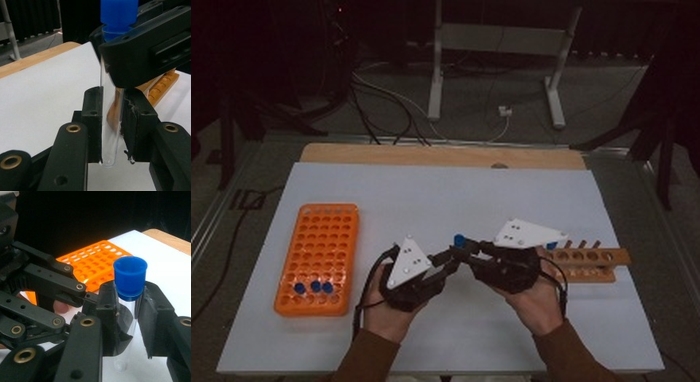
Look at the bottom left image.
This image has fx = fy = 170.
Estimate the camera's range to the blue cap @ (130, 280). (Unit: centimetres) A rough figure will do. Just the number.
7
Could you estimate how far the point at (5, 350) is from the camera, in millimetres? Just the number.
311
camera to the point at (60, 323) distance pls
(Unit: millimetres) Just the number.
120
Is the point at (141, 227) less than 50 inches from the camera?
No.
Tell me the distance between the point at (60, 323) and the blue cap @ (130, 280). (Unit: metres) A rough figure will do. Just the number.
0.07
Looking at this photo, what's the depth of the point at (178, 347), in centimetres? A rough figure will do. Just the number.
6
